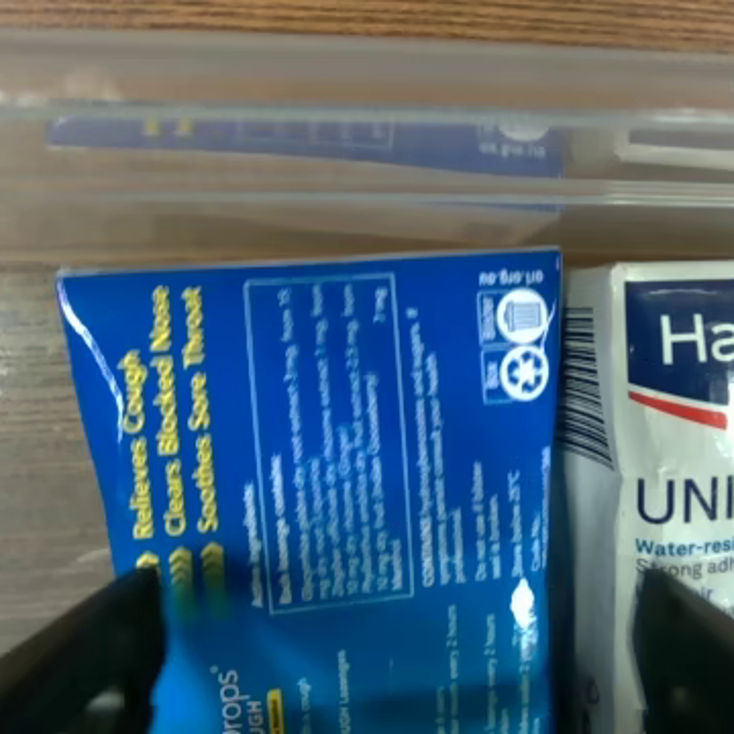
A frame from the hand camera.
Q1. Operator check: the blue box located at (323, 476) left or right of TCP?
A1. Pretty sure it's left.

